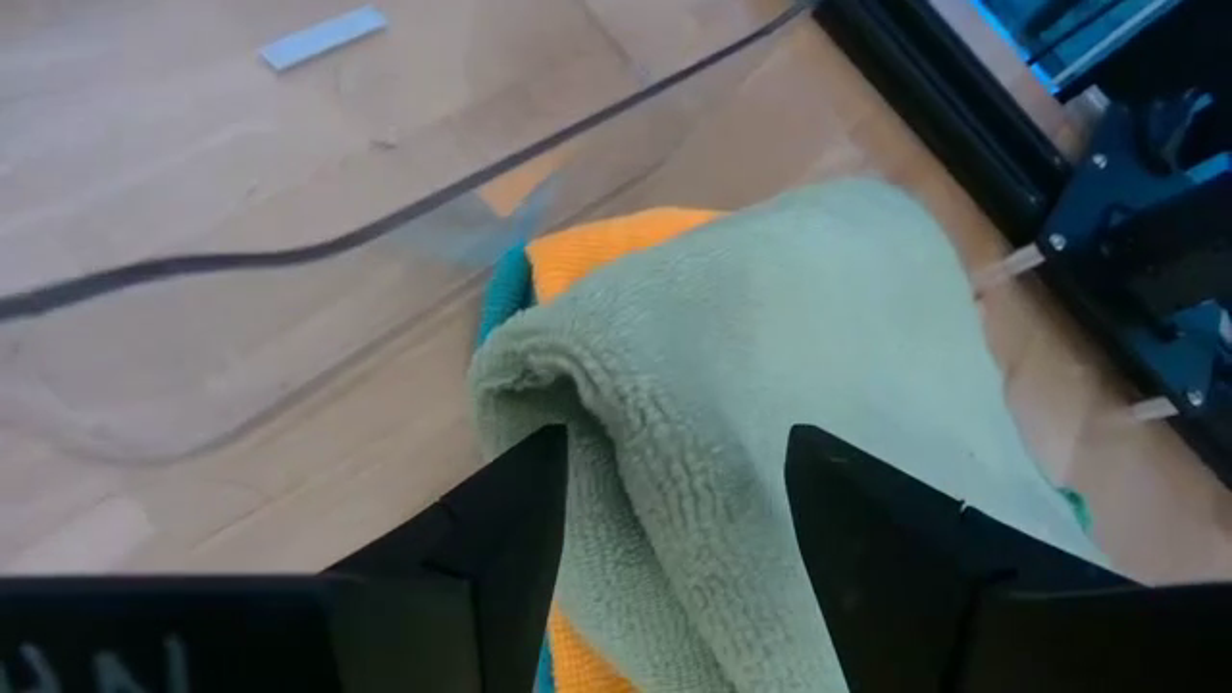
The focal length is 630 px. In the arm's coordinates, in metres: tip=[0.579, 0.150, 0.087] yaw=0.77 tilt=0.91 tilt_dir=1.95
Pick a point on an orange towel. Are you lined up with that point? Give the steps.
Orange towel: pixel (574, 251)
Spot straight below the gripper: (642, 480)
Gap right in the image ≈ -0.005 m
Gap up in the image ≈ 0.071 m
Image right, in the arm's axes = (cos(yaw), sin(yaw)) = (cos(0.77), sin(0.77)) = (0.718, 0.696)
Image up, in the arm's axes = (-sin(yaw), cos(yaw)) = (-0.696, 0.718)
Move = gap right × image right + gap up × image up = -0.005 × (0.718, 0.696) + 0.071 × (-0.696, 0.718) = (-0.053, 0.047) m
New position = tip + move = (0.579, 0.150) + (-0.053, 0.047) = (0.526, 0.197) m
Length of the move = √((-0.053)² + 0.047²) = 0.071 m
Lined up (within 0.02 m)? 0.071 ≥ 0.02, so no
